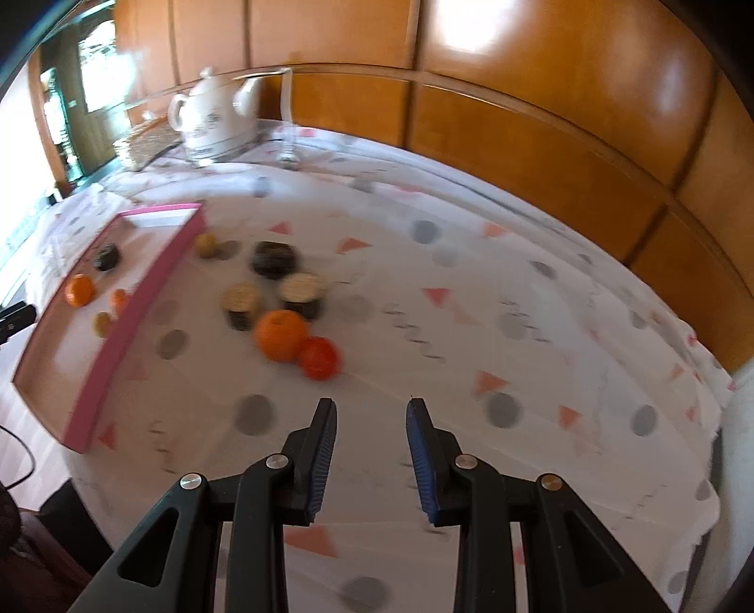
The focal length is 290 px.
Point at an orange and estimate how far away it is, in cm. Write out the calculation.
Pixel: (281, 333)
Edge pixels: (267, 357), (291, 311)
Apparent size = sqrt((291 - 267)**2 + (357 - 311)**2) = 52 px
Physical size ~ 3.8 cm
Distance from the camera = focal length * physical size / apparent size = 290 * 3.8 / 52 = 21.2 cm
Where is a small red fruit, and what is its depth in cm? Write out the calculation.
Pixel: (318, 358)
Edge pixels: (318, 337), (318, 380)
Apparent size = 380 - 337 = 43 px
Physical size ~ 3.0 cm
Distance from the camera = focal length * physical size / apparent size = 290 * 3.0 / 43 = 20.2 cm
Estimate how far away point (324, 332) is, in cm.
23.5
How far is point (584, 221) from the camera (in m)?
0.304
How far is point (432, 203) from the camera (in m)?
0.300
